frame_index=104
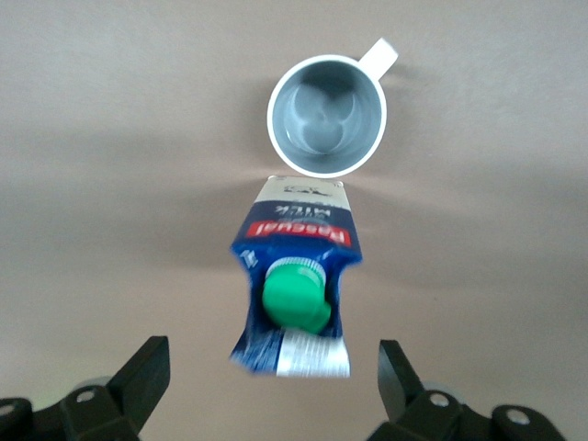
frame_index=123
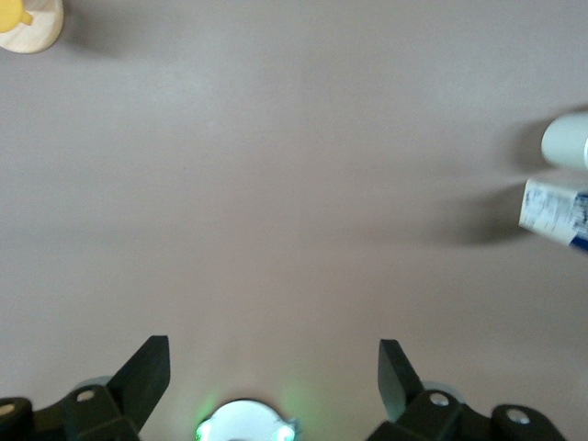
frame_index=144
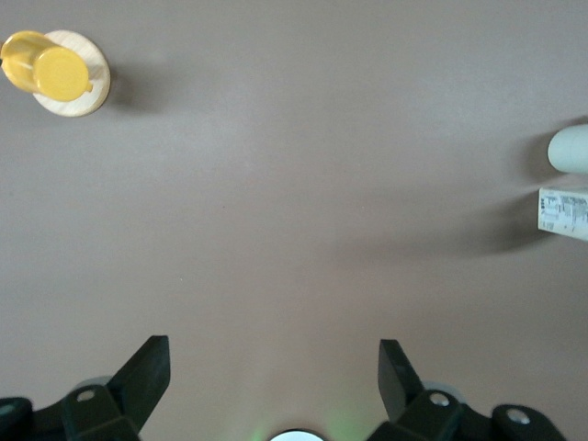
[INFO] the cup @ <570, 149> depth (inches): 21.3
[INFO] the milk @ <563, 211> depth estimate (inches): 22.0
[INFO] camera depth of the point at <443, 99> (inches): 22.9
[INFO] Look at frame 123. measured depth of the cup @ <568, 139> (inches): 18.8
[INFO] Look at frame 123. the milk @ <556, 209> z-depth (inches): 19.4
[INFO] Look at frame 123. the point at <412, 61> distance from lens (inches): 20.3
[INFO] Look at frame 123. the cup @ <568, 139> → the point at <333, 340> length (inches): 18.7
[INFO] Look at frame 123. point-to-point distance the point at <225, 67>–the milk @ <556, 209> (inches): 20.4
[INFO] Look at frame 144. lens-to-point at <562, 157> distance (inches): 22.0
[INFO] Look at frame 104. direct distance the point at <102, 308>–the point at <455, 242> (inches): 15.9
